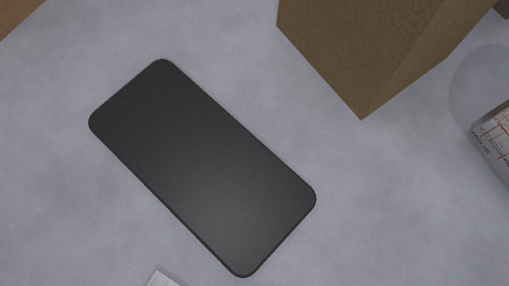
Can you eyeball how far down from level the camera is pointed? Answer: 71 degrees
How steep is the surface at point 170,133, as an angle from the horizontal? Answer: 0 degrees
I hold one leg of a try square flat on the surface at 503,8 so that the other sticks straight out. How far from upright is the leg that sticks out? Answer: 69 degrees
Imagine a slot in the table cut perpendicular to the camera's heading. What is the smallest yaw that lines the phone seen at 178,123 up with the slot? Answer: 44 degrees
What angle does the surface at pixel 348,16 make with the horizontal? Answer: 90 degrees
